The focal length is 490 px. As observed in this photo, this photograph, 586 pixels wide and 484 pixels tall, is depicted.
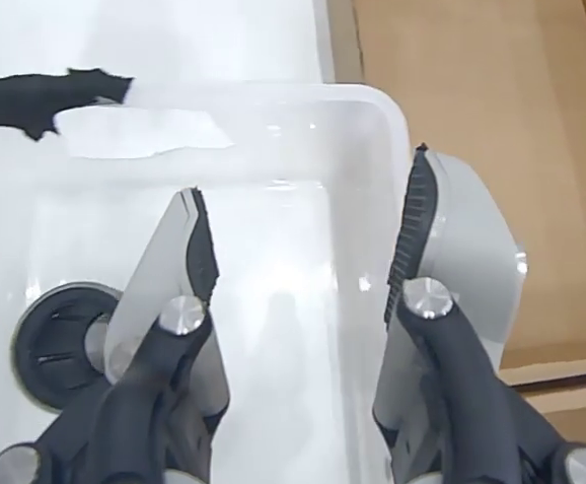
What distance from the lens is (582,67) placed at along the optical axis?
1.056ft

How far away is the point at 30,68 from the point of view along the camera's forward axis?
0.289 metres

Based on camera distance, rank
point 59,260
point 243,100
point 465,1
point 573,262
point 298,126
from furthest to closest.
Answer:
point 465,1
point 573,262
point 59,260
point 298,126
point 243,100

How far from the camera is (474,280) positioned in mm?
98

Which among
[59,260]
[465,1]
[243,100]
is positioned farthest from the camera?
[465,1]

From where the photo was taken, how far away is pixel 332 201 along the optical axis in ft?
0.946

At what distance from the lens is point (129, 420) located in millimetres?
74

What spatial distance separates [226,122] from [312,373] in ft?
0.477

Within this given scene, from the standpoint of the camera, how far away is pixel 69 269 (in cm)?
27.1

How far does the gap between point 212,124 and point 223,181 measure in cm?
6.9

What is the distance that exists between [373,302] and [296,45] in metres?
0.177

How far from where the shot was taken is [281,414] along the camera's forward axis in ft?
0.891

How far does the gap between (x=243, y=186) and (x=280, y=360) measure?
0.331 ft

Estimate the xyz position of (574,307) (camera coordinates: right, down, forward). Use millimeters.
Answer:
(173, 41, 292)

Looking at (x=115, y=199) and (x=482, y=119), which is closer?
(x=115, y=199)

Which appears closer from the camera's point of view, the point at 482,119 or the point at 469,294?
the point at 469,294

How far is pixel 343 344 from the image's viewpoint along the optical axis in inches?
10.97

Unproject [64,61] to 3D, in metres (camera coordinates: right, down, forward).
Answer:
(-0.142, -0.111, 0.292)

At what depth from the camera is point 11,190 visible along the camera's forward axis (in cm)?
26.7

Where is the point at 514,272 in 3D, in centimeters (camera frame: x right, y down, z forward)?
(4.5, 0.6, 9.7)

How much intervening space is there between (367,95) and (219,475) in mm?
205

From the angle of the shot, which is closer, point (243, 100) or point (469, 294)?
point (469, 294)

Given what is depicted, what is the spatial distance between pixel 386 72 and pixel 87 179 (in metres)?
0.194
